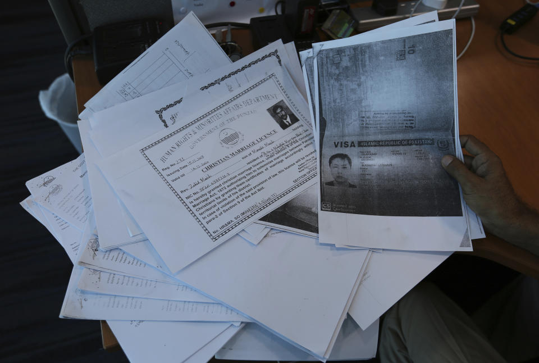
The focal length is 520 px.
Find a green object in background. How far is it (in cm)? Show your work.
Location: (338, 25)
Edge pixels: (321, 29), (354, 20)
Size in pixels = sqrt((354 - 321)^2 + (29 - 20)^2) = 34 px
Real size: about 5.5 cm
Depth = focal length * real size / size in pixels = 520 * 5.5 / 34 = 84.1 cm
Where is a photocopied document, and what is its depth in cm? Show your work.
Location: (389, 140)
Edge pixels: (388, 31), (394, 248)
Size in pixels = sqrt((394 - 388)^2 + (248 - 31)^2) = 217 px
Real size: about 30.0 cm
Depth = focal length * real size / size in pixels = 520 * 30.0 / 217 = 71.9 cm
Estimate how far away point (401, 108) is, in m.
0.718
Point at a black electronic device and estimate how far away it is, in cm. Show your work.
Location: (123, 44)
Edge pixels: (95, 63), (161, 20)
Size in pixels = sqrt((161 - 95)^2 + (63 - 20)^2) = 79 px
Real size: about 12.1 cm
Depth = focal length * real size / size in pixels = 520 * 12.1 / 79 = 79.6 cm
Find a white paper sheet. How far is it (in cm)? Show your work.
Location: (212, 167)
Edge pixels: (135, 217), (305, 118)
Size in pixels = sqrt((305 - 135)^2 + (217 - 118)^2) = 197 px
Real size: about 27.1 cm
Depth = focal length * real size / size in pixels = 520 * 27.1 / 197 = 71.5 cm
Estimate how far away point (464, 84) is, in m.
0.819
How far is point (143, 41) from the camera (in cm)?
78.8
